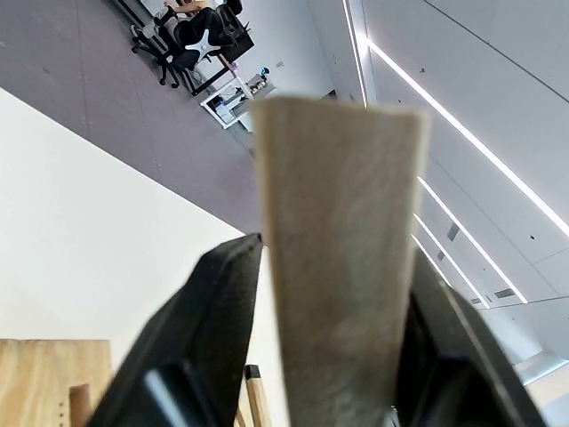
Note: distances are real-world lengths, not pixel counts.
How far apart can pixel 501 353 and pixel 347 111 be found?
2.25 inches

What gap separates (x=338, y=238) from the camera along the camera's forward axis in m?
0.057

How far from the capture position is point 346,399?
64mm

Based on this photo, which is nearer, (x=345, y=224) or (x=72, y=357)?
(x=345, y=224)

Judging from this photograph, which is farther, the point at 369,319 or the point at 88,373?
the point at 88,373

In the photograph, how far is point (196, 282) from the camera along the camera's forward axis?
6.4cm

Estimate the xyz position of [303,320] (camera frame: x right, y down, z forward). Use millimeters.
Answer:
(2, 21, 60)

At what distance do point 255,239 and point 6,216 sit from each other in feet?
1.001

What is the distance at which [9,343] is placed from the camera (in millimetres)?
198

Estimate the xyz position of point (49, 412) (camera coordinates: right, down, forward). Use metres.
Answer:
(-0.184, 0.138, 0.197)

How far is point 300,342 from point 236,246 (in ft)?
0.103

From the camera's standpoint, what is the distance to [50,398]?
20.2 centimetres

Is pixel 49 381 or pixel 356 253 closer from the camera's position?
pixel 356 253

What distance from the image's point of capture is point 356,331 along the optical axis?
0.197 ft

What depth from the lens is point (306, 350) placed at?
0.203 feet

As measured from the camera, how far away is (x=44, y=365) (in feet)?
0.695

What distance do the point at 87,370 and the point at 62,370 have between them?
2.1cm

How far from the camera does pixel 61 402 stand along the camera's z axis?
0.683 ft

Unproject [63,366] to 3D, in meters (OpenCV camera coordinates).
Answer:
(-0.194, 0.116, 0.223)
